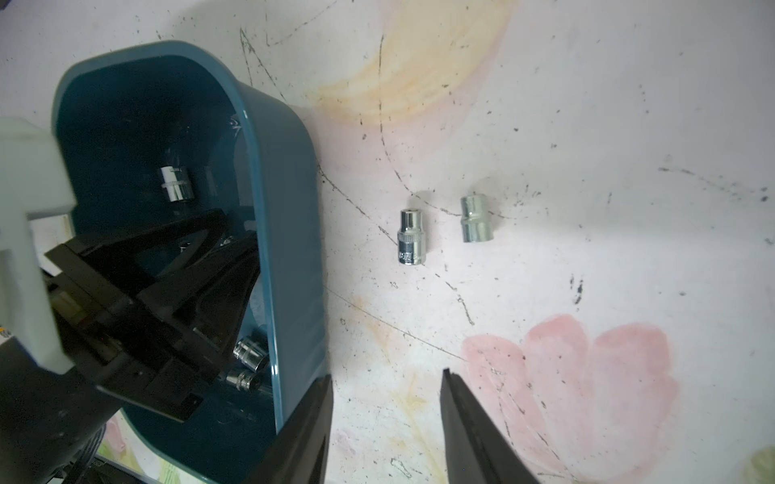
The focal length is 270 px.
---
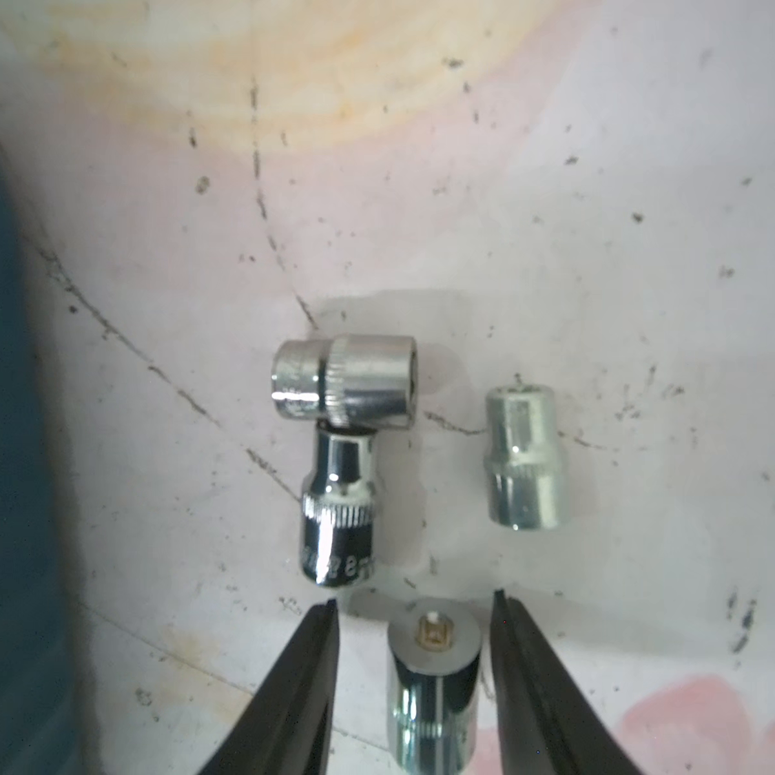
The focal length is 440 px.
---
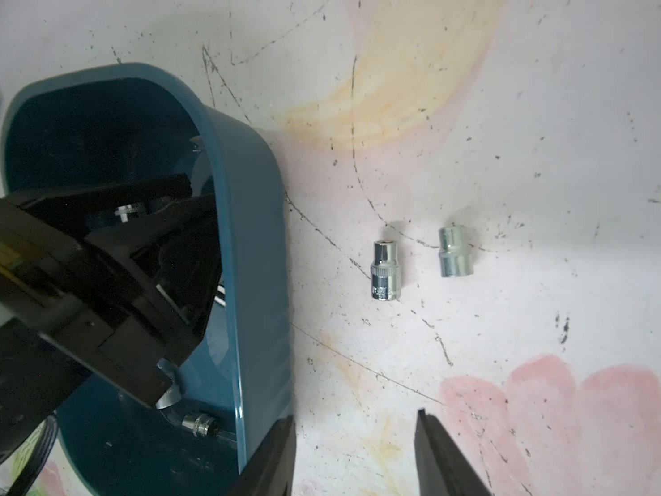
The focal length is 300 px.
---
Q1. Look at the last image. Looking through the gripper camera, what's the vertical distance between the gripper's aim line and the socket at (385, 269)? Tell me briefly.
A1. You need 1.4 cm up.

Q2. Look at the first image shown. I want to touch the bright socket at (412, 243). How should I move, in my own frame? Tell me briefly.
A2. 1.6 cm to the right, 1.6 cm up and 7.4 cm forward, relative to the hand.

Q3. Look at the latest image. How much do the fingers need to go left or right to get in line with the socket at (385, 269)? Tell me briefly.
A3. My estimate is 1.7 cm to the right.

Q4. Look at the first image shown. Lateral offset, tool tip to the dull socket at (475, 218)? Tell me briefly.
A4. Roughly 4.6 cm to the right.

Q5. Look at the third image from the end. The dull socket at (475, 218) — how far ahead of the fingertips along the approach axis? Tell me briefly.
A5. The dull socket at (475, 218): 6.8 cm.

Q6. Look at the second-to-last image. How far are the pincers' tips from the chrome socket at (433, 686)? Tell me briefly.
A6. That's about 1.3 cm.

